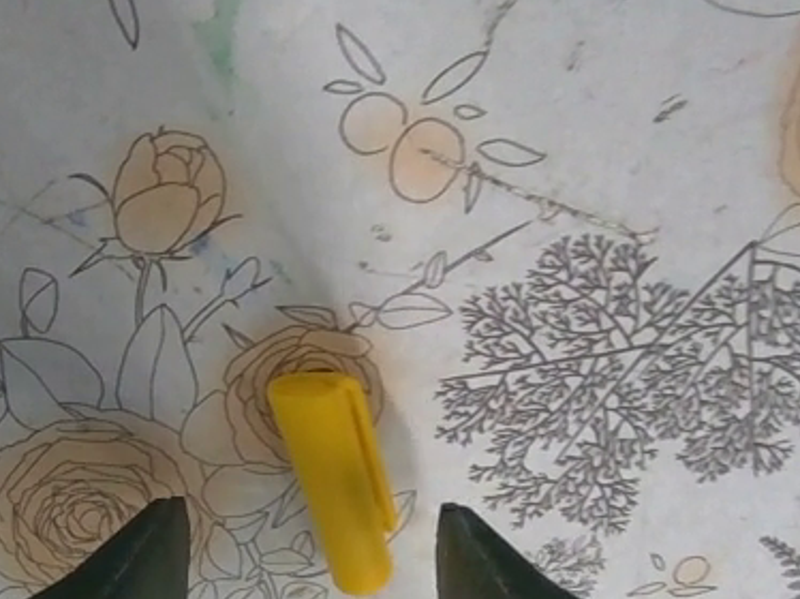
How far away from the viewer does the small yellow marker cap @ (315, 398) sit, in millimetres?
143 millimetres.
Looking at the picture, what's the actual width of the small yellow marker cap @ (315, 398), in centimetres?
1.4 centimetres.
